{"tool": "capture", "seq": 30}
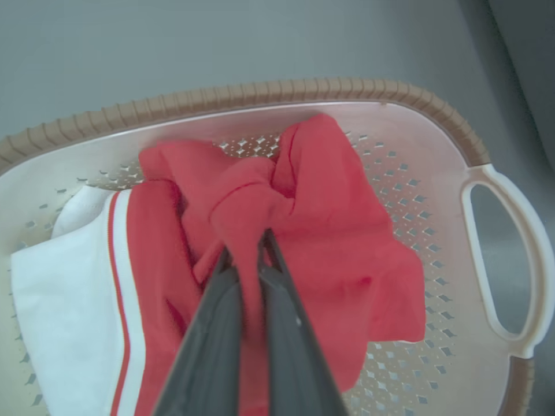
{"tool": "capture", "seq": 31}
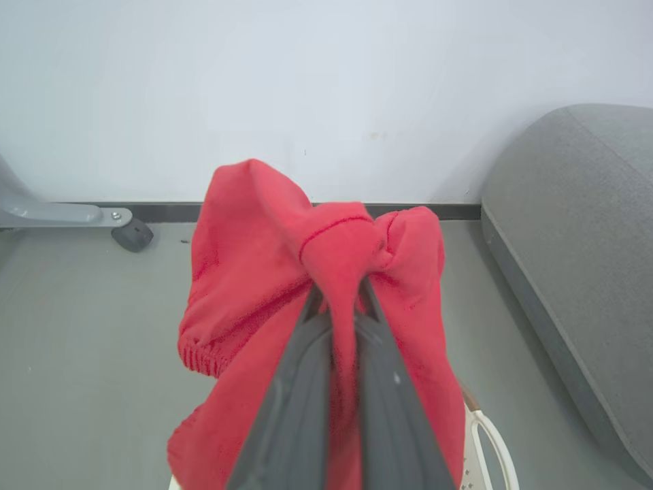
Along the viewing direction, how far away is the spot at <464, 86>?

56.1 cm

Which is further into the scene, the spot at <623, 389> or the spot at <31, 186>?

The spot at <31, 186>

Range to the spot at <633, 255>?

38.8 cm

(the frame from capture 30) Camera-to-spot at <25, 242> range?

16.5 cm

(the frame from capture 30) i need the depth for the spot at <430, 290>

21.3 cm

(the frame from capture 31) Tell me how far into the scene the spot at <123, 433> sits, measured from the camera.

43.1 cm

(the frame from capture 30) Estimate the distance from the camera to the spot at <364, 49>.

36.7 cm

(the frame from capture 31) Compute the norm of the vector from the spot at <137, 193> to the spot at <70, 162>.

11.1 cm

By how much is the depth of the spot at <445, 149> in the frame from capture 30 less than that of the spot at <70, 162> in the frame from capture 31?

37.3 cm

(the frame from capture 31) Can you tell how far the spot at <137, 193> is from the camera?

63.5 cm

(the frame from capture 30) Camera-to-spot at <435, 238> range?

21.4 cm

